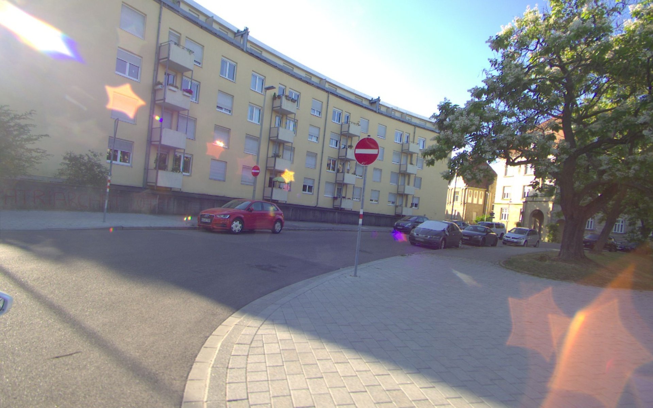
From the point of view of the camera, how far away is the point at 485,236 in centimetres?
2248

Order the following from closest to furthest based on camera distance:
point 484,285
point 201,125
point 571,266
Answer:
point 484,285
point 571,266
point 201,125

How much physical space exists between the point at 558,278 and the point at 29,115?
908 inches

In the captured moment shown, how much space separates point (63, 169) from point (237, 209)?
472 inches

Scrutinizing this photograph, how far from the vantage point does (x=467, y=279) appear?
27.2 feet

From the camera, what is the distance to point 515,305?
241 inches

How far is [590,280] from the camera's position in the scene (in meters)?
9.45

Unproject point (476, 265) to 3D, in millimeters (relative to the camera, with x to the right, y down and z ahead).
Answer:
(4930, 1660, 11146)

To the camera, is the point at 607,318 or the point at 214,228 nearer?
the point at 607,318

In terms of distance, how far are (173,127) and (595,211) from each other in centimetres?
2560

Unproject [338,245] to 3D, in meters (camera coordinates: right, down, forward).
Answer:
(0.42, 1.25, 13.34)

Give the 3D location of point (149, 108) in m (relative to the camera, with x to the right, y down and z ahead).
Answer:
(-12.35, -6.99, 23.22)

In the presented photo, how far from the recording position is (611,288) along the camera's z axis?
8683mm

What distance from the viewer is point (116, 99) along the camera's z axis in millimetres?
21521

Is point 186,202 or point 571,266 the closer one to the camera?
point 571,266

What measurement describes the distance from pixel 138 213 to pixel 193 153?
476 inches

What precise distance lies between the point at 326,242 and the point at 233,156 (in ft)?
60.2

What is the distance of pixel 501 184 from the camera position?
6253 centimetres

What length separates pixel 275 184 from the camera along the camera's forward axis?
33461mm

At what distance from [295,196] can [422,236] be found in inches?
795

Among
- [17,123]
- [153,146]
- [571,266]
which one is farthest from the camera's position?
[153,146]

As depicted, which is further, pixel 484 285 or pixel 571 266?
pixel 571 266

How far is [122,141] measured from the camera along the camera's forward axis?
72.5 feet
